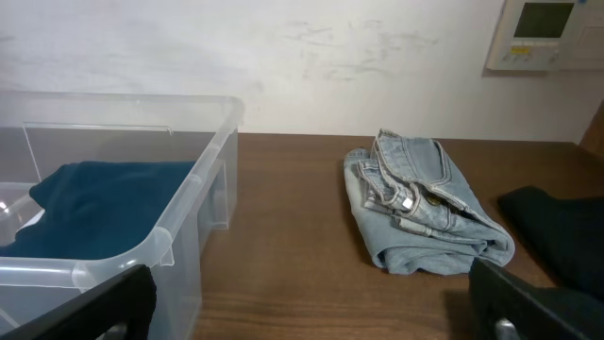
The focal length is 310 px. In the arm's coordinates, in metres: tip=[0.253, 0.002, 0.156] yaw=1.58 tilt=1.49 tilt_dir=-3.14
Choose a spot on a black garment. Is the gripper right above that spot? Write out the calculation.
Black garment: at (559, 225)
Spot straight below the gripper: below the picture
Error right in the picture ≈ 0.304 m
Error up in the picture ≈ 0.210 m
Picture right, in the arm's axes = (cos(yaw), sin(yaw)) = (cos(1.58), sin(1.58)) = (-0.009, 1.000)
Picture up, in the arm's axes = (-sin(yaw), cos(yaw)) = (-1.000, -0.009)
Move = error right × picture right + error up × picture up = 0.304 × (-0.009, 1.000) + 0.210 × (-1.000, -0.009) = (-0.213, 0.302) m
Goal = tip + move = (0.253, 0.002) + (-0.213, 0.302) = (0.040, 0.304) m
Distance to move = √((-0.213)² + 0.302²) = 0.370 m
Lined up (within 0.02 m)? 0.370 ≥ 0.02, so no
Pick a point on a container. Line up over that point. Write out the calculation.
Container: at (61, 128)
Spot straight below the gripper: below the picture
Error right in the picture ≈ -0.308 m
Error up in the picture ≈ 0.302 m
Picture right, in the arm's axes = (cos(yaw), sin(yaw)) = (cos(1.58), sin(1.58)) = (-0.009, 1.000)
Picture up, in the arm's axes = (-sin(yaw), cos(yaw)) = (-1.000, -0.009)
Move = error right × picture right + error up × picture up = -0.308 × (-0.009, 1.000) + 0.302 × (-1.000, -0.009) = (-0.299, -0.311) m
Goal = tip + move = (0.253, 0.002) + (-0.299, -0.311) = (-0.046, -0.309) m
Distance to move = √((-0.299)² + (-0.311)²) = 0.431 m
Lined up already (within 0.02 m)? 0.431 ≥ 0.02, so no
